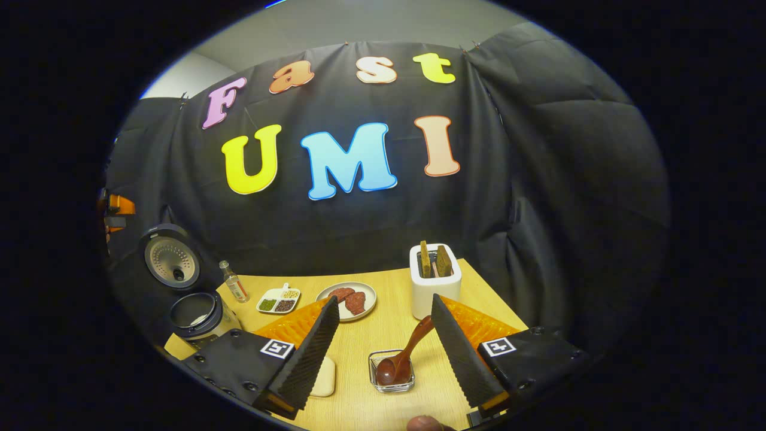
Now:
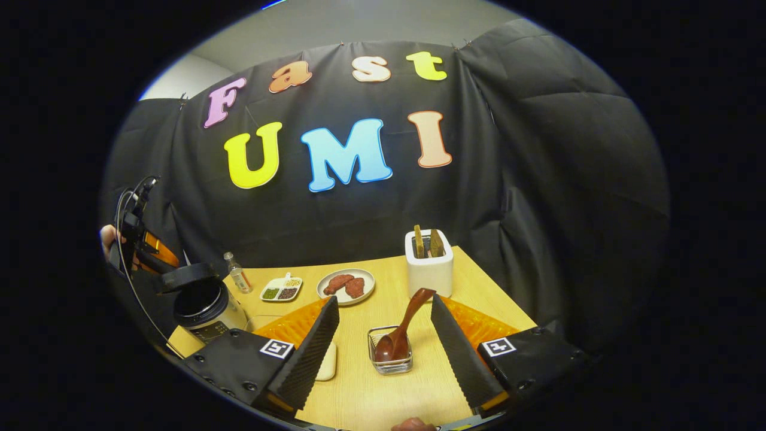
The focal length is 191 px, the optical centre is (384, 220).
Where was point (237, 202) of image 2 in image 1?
[234, 208]
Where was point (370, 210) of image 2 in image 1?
[373, 220]
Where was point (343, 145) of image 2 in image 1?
[346, 150]
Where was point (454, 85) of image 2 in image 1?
[463, 89]
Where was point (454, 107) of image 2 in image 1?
[462, 112]
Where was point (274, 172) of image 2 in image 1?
[272, 178]
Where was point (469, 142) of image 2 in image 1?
[478, 150]
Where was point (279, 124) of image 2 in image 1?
[278, 127]
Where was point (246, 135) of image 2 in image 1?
[245, 138]
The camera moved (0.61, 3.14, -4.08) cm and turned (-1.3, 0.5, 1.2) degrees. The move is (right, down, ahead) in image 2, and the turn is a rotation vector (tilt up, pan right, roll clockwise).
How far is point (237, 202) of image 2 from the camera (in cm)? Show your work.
Match in image 1: (234, 208)
Lens distortion: too large to triangulate
Depth by eye ≈ 70.7 cm
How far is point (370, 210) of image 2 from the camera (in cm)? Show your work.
Match in image 1: (373, 220)
Lens distortion: small
Without the rotation = (373, 220) rotated by (1.3, -0.5, -1.2) degrees = (371, 216)
Shift in y = 216 - 210 = 6 px, too small to triangulate
Depth by eye ≈ 81.2 cm
